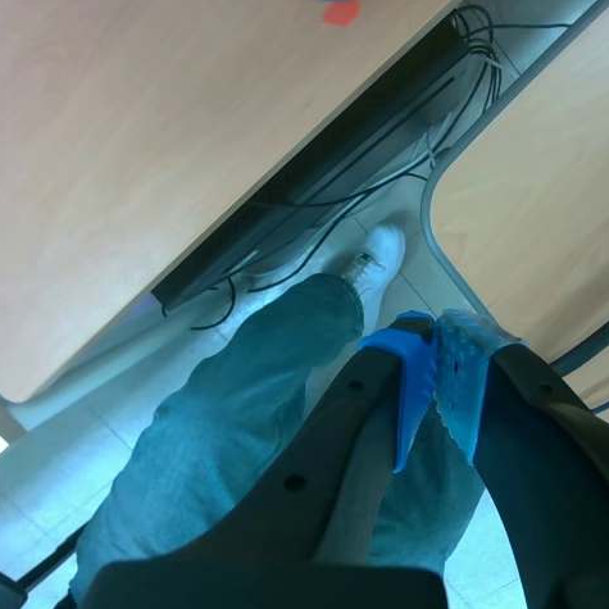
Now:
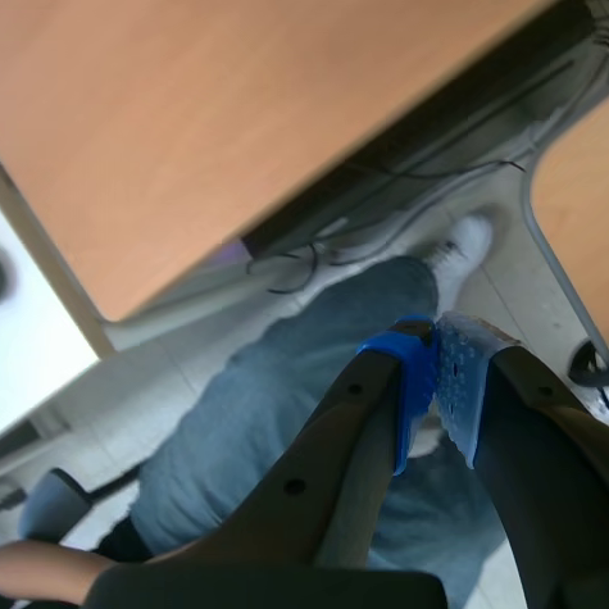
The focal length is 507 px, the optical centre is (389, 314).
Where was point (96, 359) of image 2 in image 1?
[6, 445]
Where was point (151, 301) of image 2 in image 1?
[60, 374]
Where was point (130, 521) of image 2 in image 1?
[71, 598]
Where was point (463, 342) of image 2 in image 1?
on the gripper
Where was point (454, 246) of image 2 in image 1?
[370, 258]
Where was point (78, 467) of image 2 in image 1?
[5, 546]
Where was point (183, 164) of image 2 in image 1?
[72, 229]
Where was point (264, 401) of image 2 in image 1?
[201, 449]
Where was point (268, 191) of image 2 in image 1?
[169, 247]
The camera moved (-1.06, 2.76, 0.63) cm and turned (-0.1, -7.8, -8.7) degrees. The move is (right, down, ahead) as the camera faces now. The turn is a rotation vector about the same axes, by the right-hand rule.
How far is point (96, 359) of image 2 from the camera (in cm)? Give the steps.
In image 1: (6, 445)
Lens distortion: too large to triangulate
Estimated depth ≈ 55.1 cm
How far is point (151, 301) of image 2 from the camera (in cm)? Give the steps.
In image 1: (60, 374)
Lens distortion: small
With the camera's turn undone = (60, 374) rotated by (0.1, 7.8, 8.7) degrees = (146, 327)
Shift in y = 327 − 301 = 26 px
Pixels from centre = 327 − 314 = 13 px
Depth = (focal length × move down − pixels from centre × move ahead) ÷ shift = (507 × 2.76 − 13 × 0.63) ÷ 26 = (1399.32 − 8.19) ÷ 26 = 1391.13 ÷ 26 = 53.5 cm
